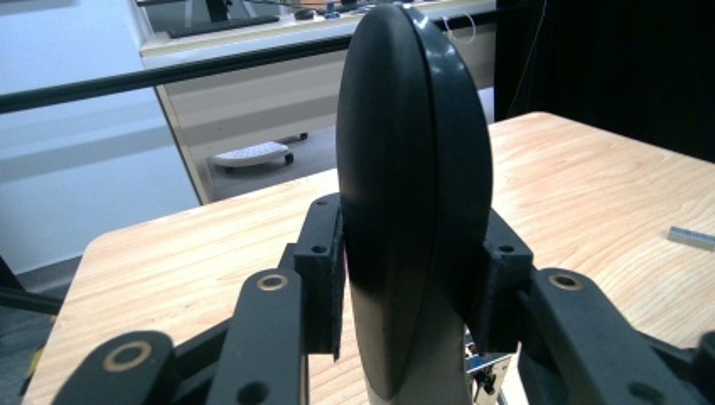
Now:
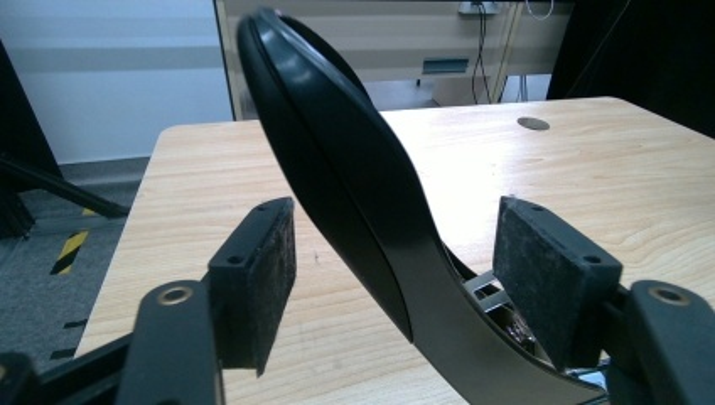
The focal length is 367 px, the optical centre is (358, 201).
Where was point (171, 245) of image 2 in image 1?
hidden
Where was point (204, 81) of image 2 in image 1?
[157, 162]
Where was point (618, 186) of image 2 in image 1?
[543, 211]
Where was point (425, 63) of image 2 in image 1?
hidden
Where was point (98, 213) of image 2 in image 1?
hidden
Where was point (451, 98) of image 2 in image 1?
hidden
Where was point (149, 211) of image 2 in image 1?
[64, 345]
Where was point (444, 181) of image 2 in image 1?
hidden
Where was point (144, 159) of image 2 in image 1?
hidden
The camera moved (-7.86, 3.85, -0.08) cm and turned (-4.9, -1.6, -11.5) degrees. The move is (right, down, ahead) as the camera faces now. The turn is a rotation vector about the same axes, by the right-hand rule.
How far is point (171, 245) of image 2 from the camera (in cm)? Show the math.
Match in image 1: hidden, so can't triangulate
Depth ~ 32.2 cm
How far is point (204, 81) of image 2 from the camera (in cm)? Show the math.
Match in image 1: (157, 162)
Lens distortion: small
Without the rotation = (157, 162) rotated by (4.9, 1.6, 11.5) degrees = (182, 92)
Shift in x = 182 - 204 = -22 px
Pixels from centre = 182 - 358 = -176 px
Depth = (focal length * move right - pixels from centre * move ahead) / shift = (367 * (-7.86) - (-176) * (-0.08)) / (-22) = (-2884.62 - 14.08) / (-22) = -2898.7 / (-22) = 131.8 cm
